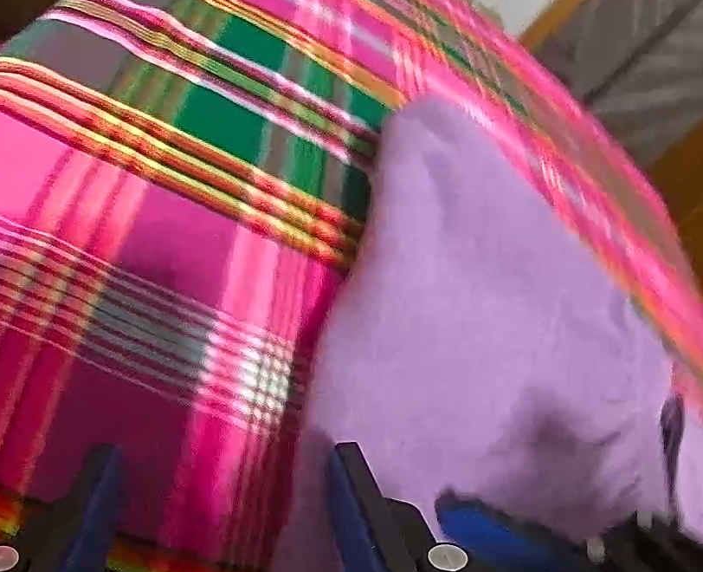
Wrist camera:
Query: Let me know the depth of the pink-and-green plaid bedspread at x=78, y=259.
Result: It's about 140 millimeters away.
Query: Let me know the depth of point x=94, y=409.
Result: It's about 122 millimeters away.
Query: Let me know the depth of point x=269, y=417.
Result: It's about 154 millimeters away.
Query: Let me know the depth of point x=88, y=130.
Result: It's about 165 millimeters away.
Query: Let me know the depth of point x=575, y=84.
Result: It's about 1744 millimeters away.
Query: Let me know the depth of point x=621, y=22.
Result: It's about 1529 millimeters away.
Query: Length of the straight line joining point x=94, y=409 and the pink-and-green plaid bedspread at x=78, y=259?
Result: Roughly 46 millimeters.
